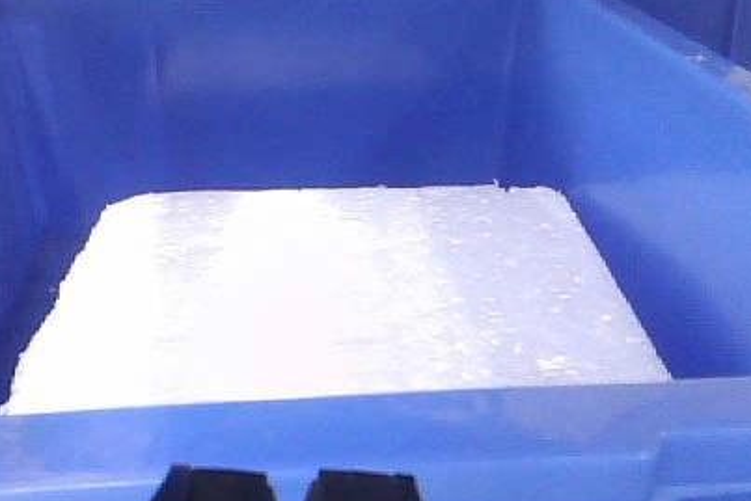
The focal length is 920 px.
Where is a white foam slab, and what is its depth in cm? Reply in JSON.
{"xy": [340, 289], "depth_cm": 40.9}
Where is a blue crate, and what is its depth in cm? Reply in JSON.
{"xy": [302, 466], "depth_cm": 16.4}
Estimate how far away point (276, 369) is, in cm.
35.4
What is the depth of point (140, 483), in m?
0.163
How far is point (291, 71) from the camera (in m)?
0.583
